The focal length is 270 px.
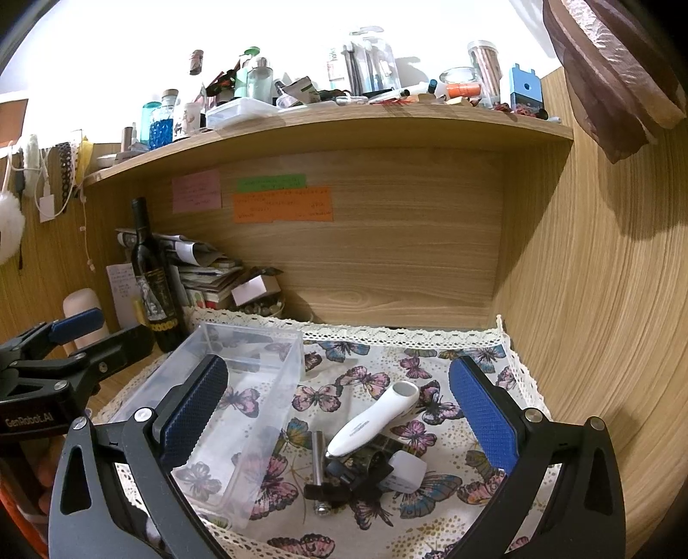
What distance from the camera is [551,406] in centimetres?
21.2

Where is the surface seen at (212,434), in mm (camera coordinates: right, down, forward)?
(-150, 179, 259)

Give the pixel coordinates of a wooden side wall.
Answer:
(601, 302)

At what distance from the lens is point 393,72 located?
0.324 m

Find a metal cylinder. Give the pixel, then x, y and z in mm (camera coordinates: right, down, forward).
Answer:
[319,458], at (-18, 177, 232)

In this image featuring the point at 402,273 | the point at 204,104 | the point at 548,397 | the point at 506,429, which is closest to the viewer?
the point at 506,429

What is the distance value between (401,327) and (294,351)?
0.263 metres

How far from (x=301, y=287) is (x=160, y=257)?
11.04 inches

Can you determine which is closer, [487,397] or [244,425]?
[487,397]

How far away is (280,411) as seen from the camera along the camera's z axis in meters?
0.274

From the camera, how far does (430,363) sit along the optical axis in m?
0.382

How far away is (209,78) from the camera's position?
1.165 ft

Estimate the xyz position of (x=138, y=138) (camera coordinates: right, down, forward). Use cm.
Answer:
(-39.4, -29.1, 35.4)

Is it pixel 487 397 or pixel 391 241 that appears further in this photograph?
pixel 391 241

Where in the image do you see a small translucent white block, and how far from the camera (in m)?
[407, 471], 0.191 m

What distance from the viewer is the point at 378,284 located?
1.635 ft

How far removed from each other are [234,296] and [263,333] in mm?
162

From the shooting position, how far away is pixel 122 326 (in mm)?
441

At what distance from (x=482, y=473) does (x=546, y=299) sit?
0.726 feet

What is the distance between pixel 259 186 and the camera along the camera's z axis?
1.546ft
